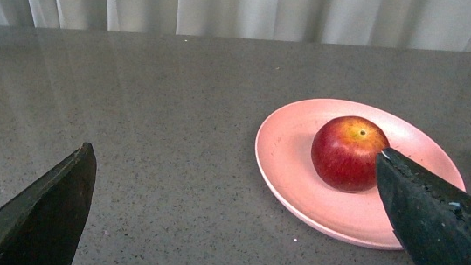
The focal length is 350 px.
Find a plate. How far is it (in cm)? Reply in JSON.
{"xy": [287, 184], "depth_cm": 39.5}
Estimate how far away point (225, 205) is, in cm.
37.5
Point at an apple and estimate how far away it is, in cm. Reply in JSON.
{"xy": [347, 142], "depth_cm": 35.4}
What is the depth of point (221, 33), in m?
0.769
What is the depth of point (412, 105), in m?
0.535
